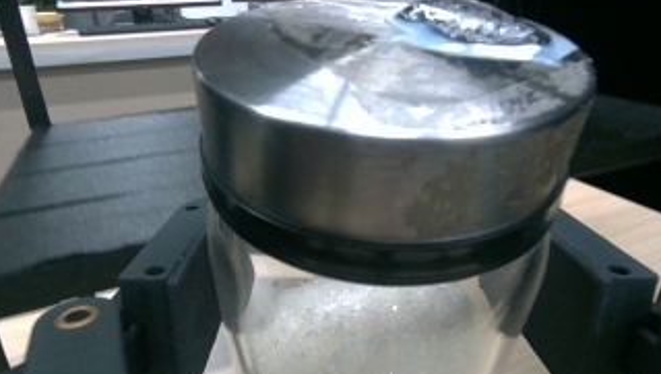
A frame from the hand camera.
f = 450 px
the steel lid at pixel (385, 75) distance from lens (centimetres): 6
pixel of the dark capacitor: not in view
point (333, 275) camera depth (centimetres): 6
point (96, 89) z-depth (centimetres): 128
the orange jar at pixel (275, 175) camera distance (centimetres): no orange jar visible
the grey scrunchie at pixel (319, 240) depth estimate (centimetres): grey scrunchie not found
